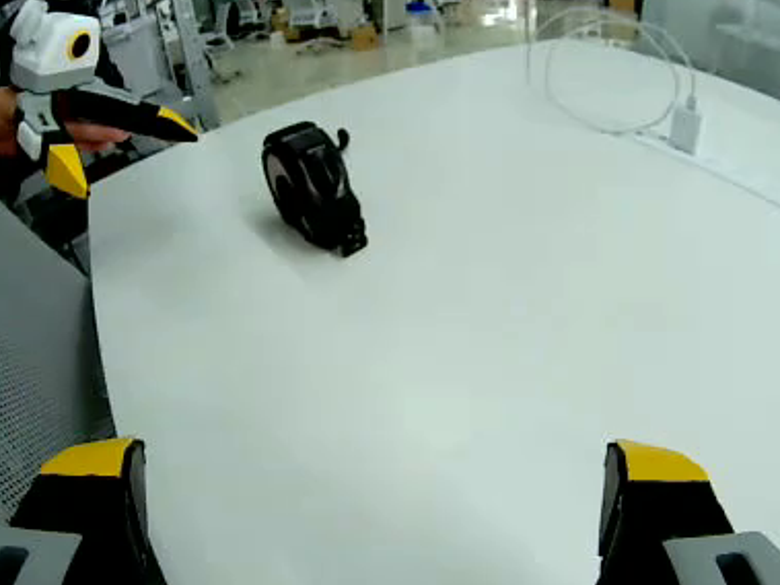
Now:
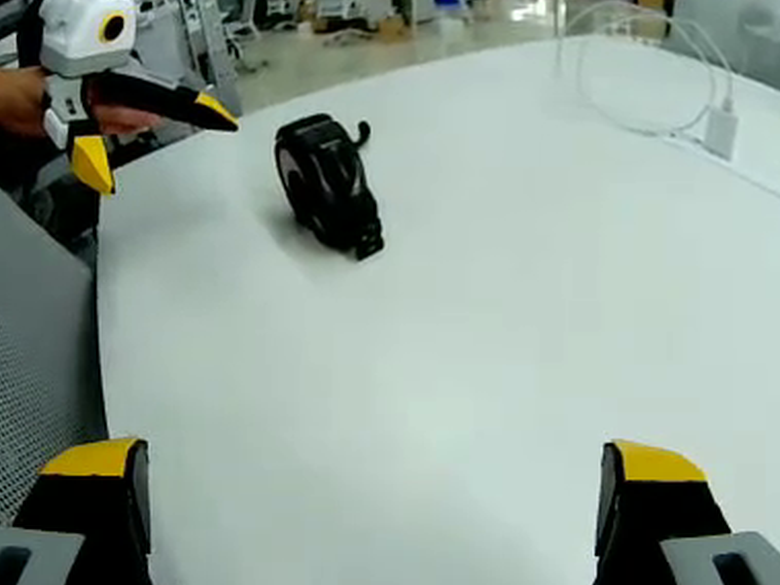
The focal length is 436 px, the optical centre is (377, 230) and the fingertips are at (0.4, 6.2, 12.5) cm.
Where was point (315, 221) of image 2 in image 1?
[304, 223]
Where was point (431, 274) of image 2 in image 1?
[416, 275]
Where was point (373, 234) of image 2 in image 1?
[357, 233]
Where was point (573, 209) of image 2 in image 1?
[545, 205]
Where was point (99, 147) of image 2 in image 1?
[75, 158]
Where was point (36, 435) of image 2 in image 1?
[40, 435]
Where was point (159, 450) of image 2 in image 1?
[156, 450]
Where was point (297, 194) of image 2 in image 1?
[285, 198]
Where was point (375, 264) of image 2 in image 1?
[361, 264]
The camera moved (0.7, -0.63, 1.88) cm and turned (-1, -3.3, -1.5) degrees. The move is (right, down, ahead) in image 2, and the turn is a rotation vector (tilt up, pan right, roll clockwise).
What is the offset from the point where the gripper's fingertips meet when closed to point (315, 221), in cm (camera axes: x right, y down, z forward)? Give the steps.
Same point in image 1: (304, 223)
Lens distortion: too large to triangulate
Depth by eye ≈ 31.4 cm
Right of the camera = (x − centre x) × depth ÷ focal length = (315 − 377) × 31.4 ÷ 436 = -4.5 cm
Down from the camera = (y − centre y) × depth ÷ focal length = (221 − 230) × 31.4 ÷ 436 = -0.6 cm
Offset = (right, down, depth) − fingertips = (-4.5, -0.6, 31.4) − (0.4, 6.2, 12.5) = (-4.9, -6.8, 18.9) cm
Between the fingers? no
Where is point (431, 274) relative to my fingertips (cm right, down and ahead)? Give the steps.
Same point in image 1: (416, 275)
Lens distortion: too large to triangulate
Depth by eye ≈ 28.0 cm
Right of the camera = (x − centre x) × depth ÷ focal length = (431 − 377) × 28.0 ÷ 436 = 3.5 cm
Down from the camera = (y − centre y) × depth ÷ focal length = (274 − 230) × 28.0 ÷ 436 = 2.8 cm
Offset = (right, down, depth) − fingertips = (3.5, 2.8, 28.0) − (0.4, 6.2, 12.5) = (3.1, -3.4, 15.5) cm
Between the fingers? no
